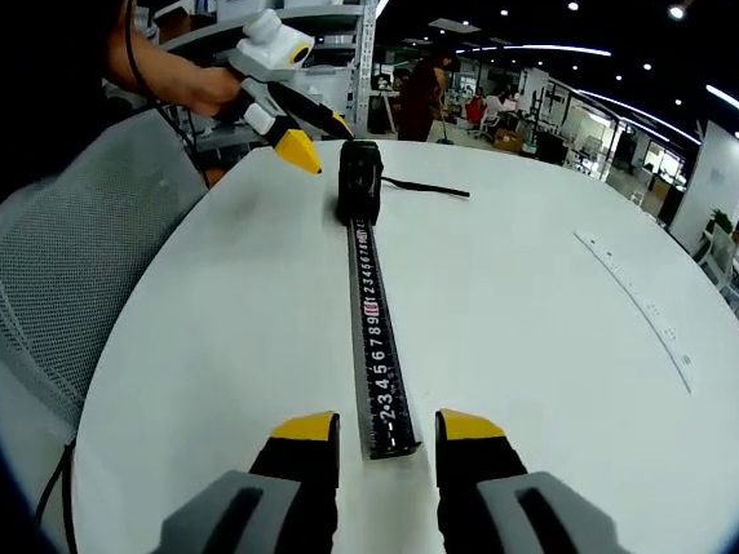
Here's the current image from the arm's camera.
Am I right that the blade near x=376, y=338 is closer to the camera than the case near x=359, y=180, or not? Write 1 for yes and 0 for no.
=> 1
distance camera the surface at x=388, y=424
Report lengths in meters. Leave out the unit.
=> 0.126
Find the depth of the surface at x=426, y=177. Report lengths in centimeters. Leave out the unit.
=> 42.6
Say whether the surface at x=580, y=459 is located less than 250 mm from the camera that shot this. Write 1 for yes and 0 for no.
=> 1
